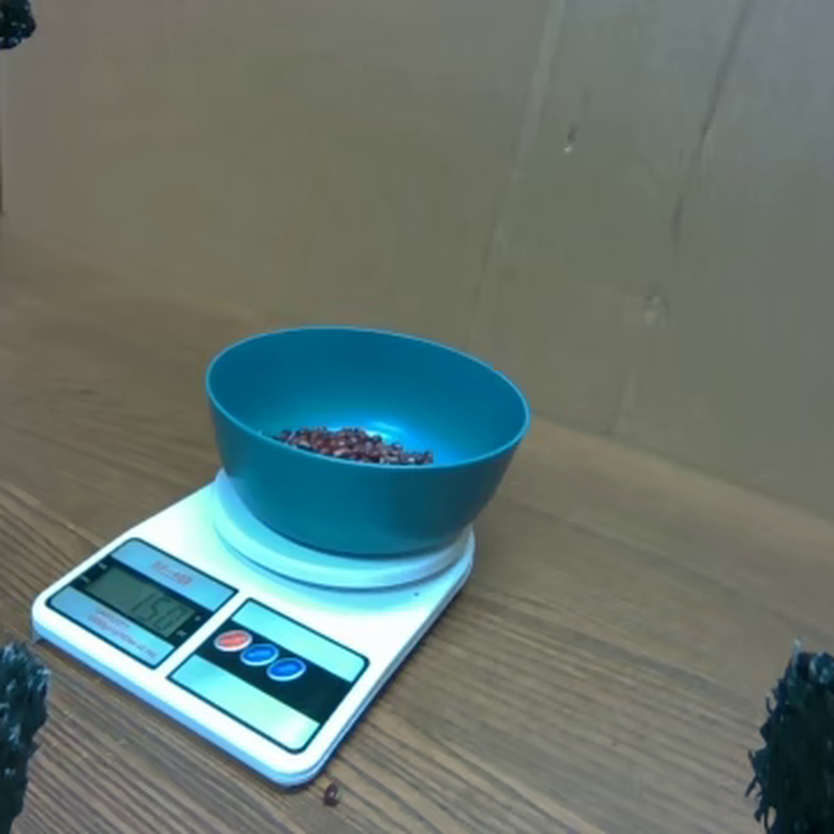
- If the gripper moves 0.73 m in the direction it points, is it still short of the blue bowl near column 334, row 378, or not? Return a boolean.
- false
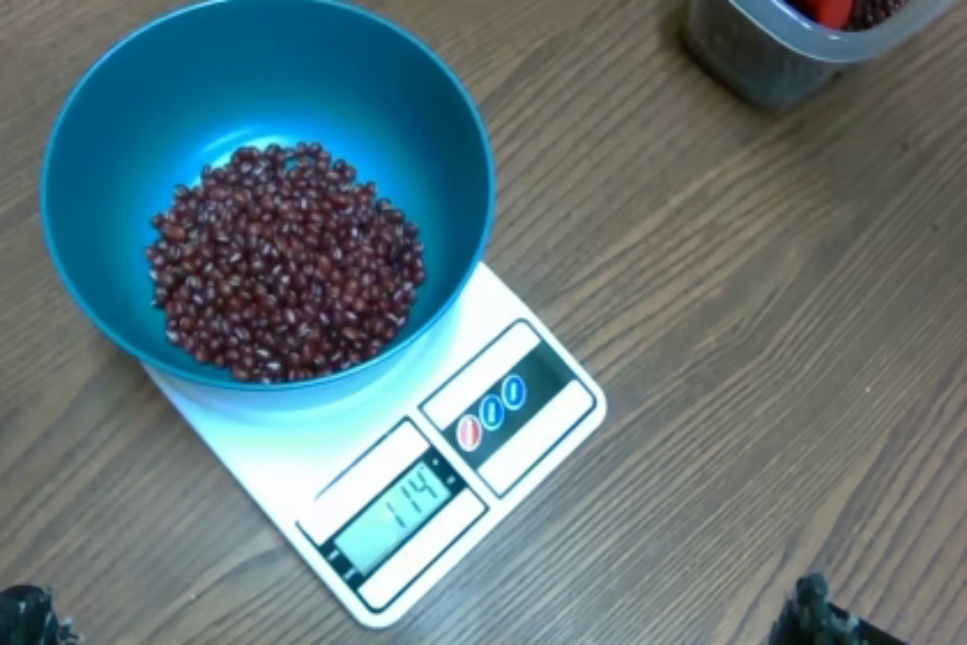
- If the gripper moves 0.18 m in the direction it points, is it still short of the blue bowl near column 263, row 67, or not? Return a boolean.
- true
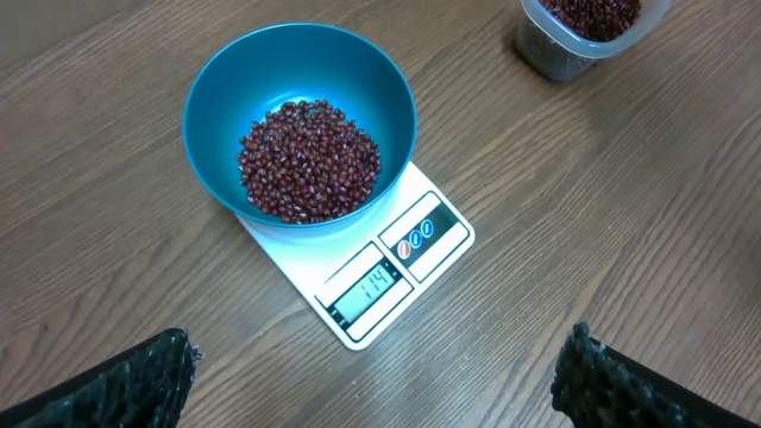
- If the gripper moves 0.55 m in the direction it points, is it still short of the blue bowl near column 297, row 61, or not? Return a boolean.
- false
